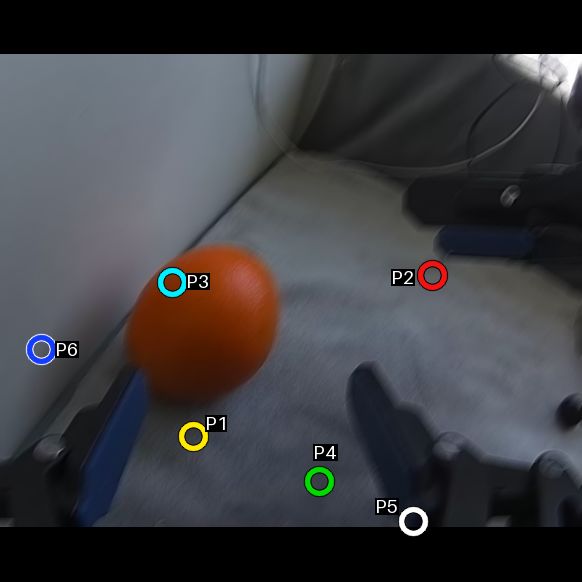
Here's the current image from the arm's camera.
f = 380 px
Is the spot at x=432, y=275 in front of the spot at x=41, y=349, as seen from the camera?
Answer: no
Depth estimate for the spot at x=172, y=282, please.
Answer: Maybe 14.7 cm.
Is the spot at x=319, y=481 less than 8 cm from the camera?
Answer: no
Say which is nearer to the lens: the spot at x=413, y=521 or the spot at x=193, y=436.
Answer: The spot at x=413, y=521 is closer to the camera.
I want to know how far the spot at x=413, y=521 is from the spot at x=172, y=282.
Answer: That's roughly 12.0 cm.
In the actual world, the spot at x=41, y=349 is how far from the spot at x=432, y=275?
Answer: It's about 28.4 cm.
